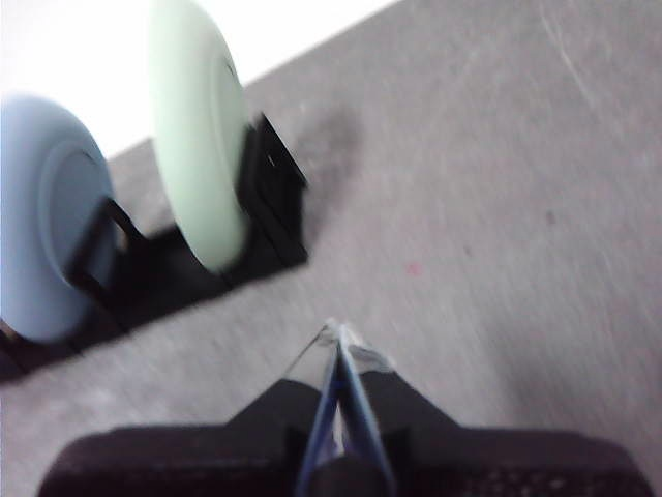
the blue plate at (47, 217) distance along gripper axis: 8.6 inches
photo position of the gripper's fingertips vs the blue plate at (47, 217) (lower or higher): lower
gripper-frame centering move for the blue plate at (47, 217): left by 8.6 inches, then down by 1.3 inches
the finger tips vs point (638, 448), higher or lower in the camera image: higher
